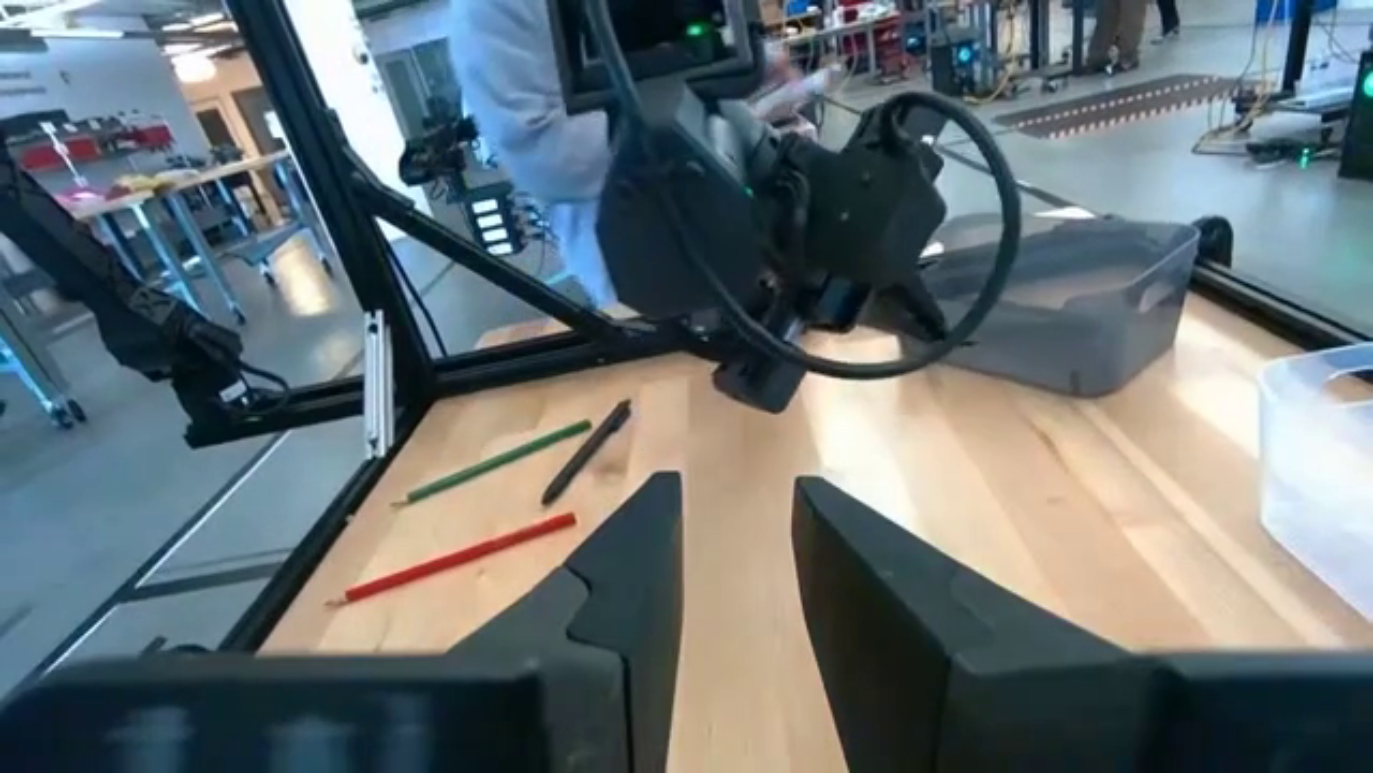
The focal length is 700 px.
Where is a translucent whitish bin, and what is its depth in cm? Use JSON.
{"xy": [1318, 404], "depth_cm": 32.2}
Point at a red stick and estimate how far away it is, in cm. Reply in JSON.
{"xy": [560, 522], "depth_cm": 47.9}
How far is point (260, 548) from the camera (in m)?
2.151
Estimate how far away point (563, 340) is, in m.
0.737
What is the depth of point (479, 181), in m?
2.042
